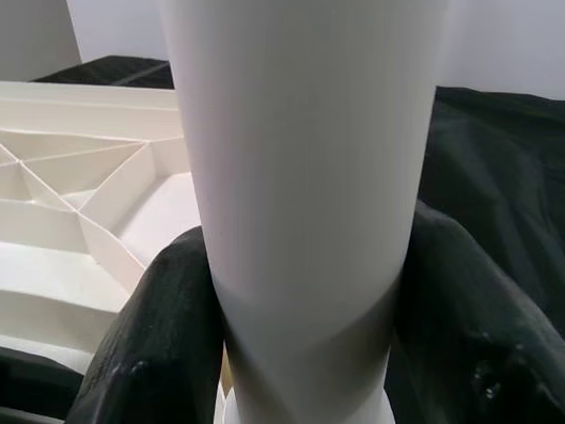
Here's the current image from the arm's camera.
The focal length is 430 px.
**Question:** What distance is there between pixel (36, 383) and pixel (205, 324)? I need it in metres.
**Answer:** 0.188 m

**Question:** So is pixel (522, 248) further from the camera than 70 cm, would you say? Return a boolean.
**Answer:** False

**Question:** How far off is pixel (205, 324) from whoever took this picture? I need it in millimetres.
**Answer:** 66 mm

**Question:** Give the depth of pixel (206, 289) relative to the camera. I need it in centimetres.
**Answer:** 6.8 cm

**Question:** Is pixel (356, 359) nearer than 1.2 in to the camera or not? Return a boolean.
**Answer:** False

